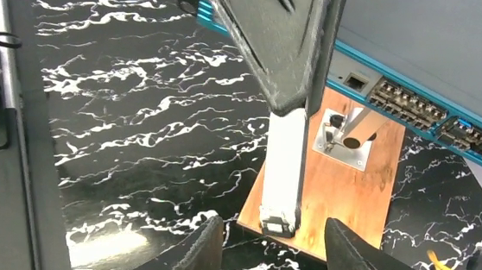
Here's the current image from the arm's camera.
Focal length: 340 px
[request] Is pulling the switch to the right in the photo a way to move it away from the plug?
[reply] yes
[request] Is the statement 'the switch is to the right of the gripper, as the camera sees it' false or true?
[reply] true
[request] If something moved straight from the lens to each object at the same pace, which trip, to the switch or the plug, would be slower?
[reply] the switch
